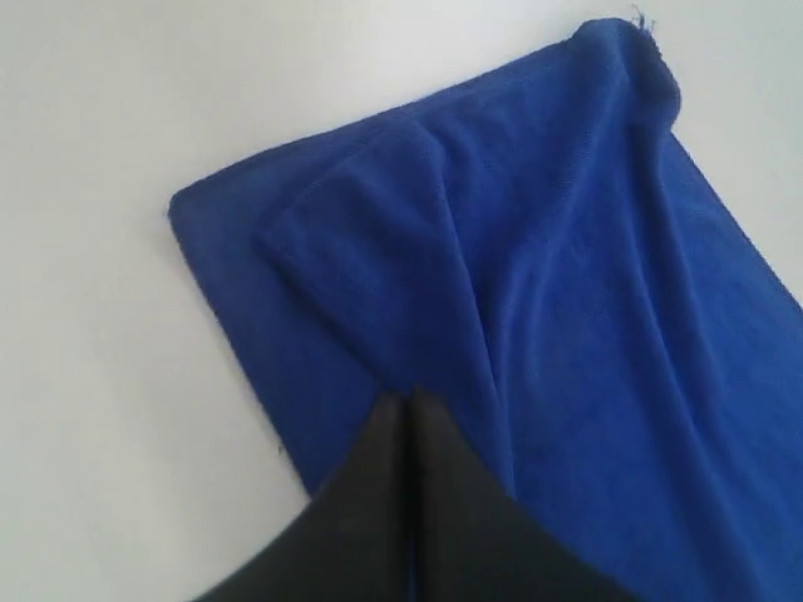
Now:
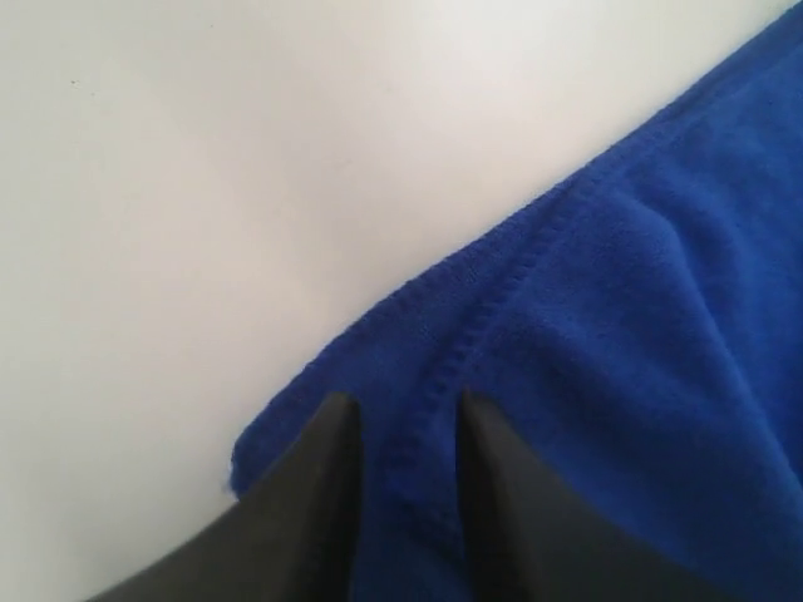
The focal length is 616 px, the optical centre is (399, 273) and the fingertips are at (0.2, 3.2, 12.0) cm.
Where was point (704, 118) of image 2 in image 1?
[477, 94]
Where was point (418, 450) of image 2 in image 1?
[275, 222]
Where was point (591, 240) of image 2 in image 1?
[393, 142]
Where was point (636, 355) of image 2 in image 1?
[400, 200]
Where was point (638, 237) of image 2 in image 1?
[419, 145]
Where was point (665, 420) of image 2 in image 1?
[408, 229]
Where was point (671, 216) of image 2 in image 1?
[441, 141]
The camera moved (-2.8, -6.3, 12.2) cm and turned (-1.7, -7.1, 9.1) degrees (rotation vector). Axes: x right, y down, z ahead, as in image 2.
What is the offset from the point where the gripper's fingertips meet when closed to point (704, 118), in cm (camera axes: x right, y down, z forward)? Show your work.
Same point in image 1: (477, 94)
Lens distortion: small
Without the rotation = (477, 94) rotated by (1.7, 7.1, -9.1) degrees = (525, 53)
Disparity in x = 525 - 704 = -179 px
Pixels from centre = 525 - 399 = 126 px
Depth = (focal length × move right - pixels from centre × move ahead) / disparity = (616 × (-2.8) - 126 × 12.2) / (-179) = (-1724.8 - 1537.2) / (-179) = -3262 / (-179) = 18.2 cm
Right of the camera = (x - centre x) × depth / focal length = (704 - 399) × 18.2 / 616 = 9.0 cm
Down from the camera = (y - centre y) × depth / focal length = (118 - 273) × 18.2 / 616 = -4.6 cm
Offset = (right, down, depth) - fingertips = (9.0, -4.6, 18.2) - (0.2, 3.2, 12.0) = (8.8, -7.8, 6.2) cm
Between the fingers? no
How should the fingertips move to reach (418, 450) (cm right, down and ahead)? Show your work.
Same point in image 1: (275, 222)
Lens distortion: small
Without the rotation = (275, 222) rotated by (1.7, 7.1, -9.1) degrees = (345, 219)
Disparity in y = 219 - 450 = -231 px
Pixels from centre = 219 - 273 = -54 px
Depth = (focal length × move down - pixels from centre × move ahead) / disparity = (616 × (-6.3) - (-54) × 12.2) / (-231) = (-3880.8 - (-658.8)) / (-231) = -3222 / (-231) = 13.9 cm
Right of the camera = (x - centre x) × depth / focal length = (418 - 399) × 13.9 / 616 = 0.4 cm
Down from the camera = (y - centre y) × depth / focal length = (450 - 273) × 13.9 / 616 = 4.0 cm
Offset = (right, down, depth) - fingertips = (0.4, 4.0, 13.9) - (0.2, 3.2, 12.0) = (0.2, 0.8, 1.9) cm
Between the fingers? no
